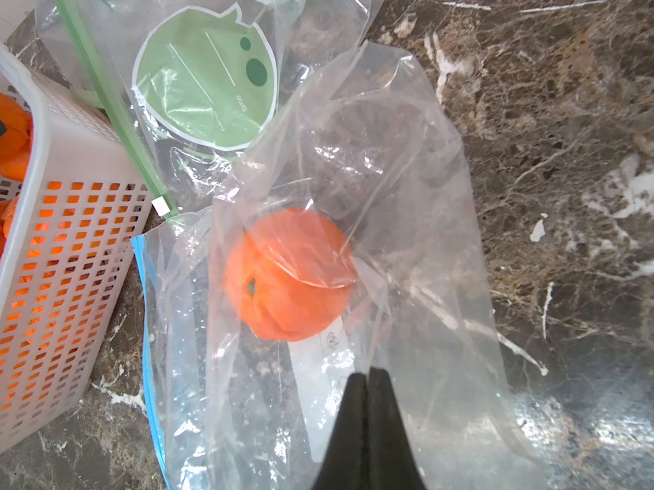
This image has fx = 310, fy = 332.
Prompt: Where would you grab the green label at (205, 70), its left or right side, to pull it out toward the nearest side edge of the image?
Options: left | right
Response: left

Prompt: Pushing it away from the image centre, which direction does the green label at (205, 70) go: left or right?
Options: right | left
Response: left

